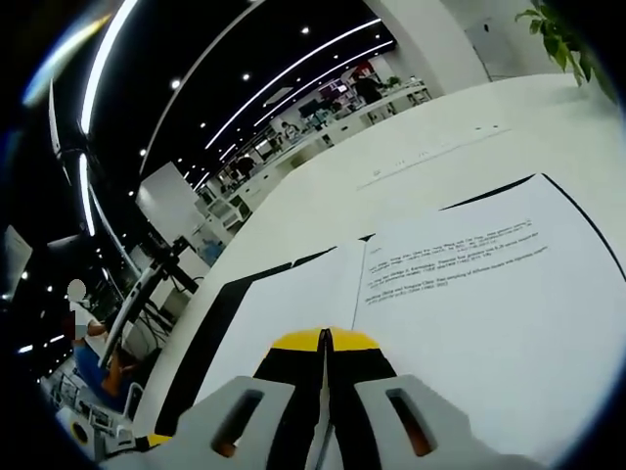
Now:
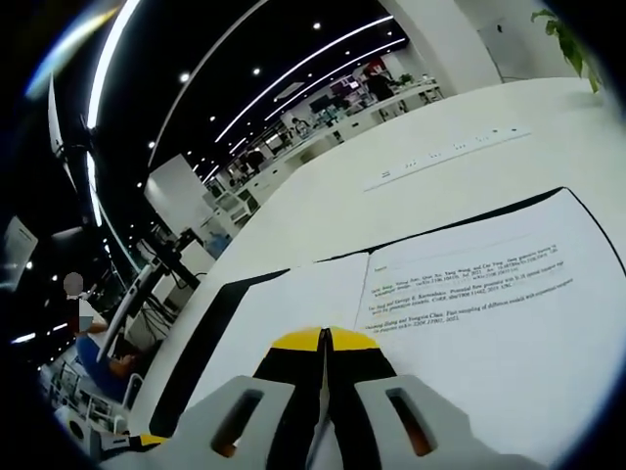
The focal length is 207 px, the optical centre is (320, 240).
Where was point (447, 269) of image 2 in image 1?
[434, 245]
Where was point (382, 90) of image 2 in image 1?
[371, 93]
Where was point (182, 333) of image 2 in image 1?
[183, 337]
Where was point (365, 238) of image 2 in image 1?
[360, 228]
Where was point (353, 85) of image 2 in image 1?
[341, 89]
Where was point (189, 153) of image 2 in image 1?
[179, 160]
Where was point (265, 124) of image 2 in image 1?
[254, 130]
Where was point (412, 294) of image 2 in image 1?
[406, 269]
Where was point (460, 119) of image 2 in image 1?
[445, 119]
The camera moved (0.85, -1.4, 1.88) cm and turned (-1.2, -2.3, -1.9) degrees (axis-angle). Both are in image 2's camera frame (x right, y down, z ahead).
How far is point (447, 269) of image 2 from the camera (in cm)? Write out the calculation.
Same point in image 1: (434, 245)
Lens distortion: too large to triangulate
Estimated depth ≈ 11.2 cm
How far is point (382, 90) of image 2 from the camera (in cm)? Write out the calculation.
Same point in image 1: (371, 93)
Lens distortion: too large to triangulate
Estimated depth ≈ 319.5 cm
